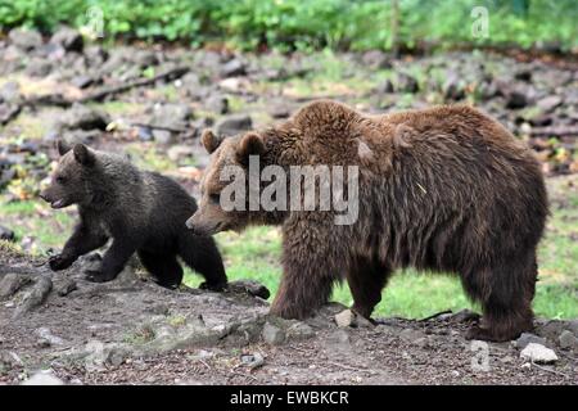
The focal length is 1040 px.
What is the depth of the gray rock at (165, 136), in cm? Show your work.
Edge pixels: (152, 135), (175, 136)
Physical size ≈ 34.6 cm
Size in pixels = √((175 − 152)² + (136 − 135)²) = 23 px
Distance = focal length × physical size / size in pixels = 1040 × 34.6 / 23 = 1564.5 cm
